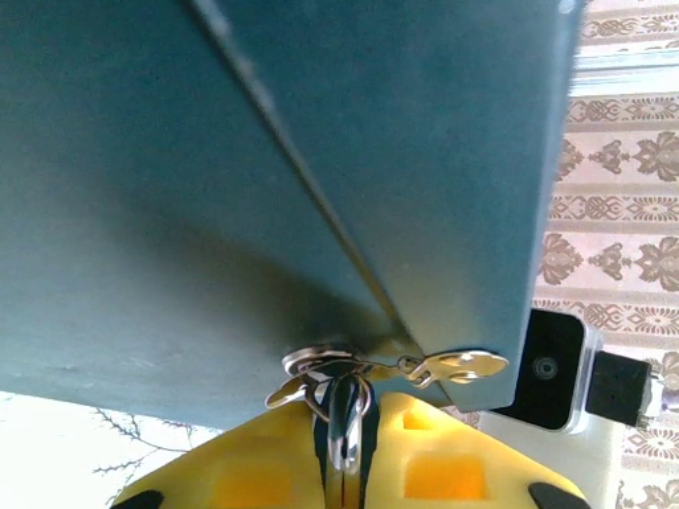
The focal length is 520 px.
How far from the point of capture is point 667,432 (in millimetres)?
598

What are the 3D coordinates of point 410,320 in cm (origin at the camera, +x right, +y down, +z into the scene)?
(1.0, 0.9, 7.1)

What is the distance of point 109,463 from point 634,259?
0.666 metres

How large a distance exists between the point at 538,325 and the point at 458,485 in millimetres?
131

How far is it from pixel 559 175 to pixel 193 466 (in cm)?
71.6

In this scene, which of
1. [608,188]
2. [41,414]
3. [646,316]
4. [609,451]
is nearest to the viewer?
[41,414]

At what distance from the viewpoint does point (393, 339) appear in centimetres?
7.7

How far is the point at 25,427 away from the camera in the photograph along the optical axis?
0.390ft

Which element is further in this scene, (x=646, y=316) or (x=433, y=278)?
(x=646, y=316)

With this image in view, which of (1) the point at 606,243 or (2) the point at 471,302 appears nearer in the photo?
(2) the point at 471,302

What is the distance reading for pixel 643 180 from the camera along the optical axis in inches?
26.12

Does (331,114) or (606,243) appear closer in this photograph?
(331,114)

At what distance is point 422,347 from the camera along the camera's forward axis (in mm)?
80

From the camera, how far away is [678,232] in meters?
0.639

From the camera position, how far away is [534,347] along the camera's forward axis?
0.190 m

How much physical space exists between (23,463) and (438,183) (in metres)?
0.123

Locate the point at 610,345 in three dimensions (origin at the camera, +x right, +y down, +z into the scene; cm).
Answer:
(33.3, 11.2, 63.5)

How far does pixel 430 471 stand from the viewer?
0.238ft

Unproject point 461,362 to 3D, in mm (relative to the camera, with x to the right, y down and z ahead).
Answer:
(20, 18, 85)

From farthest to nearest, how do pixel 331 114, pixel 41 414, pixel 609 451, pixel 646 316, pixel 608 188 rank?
pixel 608 188 → pixel 646 316 → pixel 609 451 → pixel 41 414 → pixel 331 114

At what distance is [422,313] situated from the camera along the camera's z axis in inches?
2.71

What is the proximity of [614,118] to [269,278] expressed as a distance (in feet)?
2.490

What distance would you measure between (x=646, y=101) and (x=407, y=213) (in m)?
0.779
